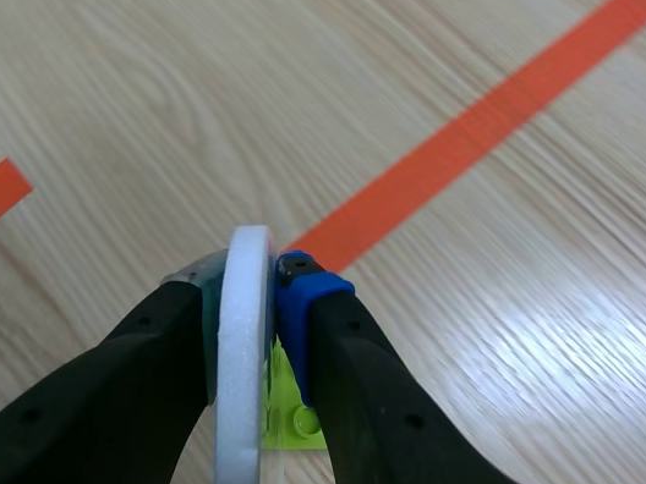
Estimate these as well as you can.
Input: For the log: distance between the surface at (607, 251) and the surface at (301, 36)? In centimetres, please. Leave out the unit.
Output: 15.2
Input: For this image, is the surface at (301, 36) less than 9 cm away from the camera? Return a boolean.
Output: false
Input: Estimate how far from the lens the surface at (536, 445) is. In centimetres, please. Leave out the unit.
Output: 15.6
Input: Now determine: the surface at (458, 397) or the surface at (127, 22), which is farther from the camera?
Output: surface at (127, 22)
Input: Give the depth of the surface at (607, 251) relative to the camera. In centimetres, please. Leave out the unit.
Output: 18.0
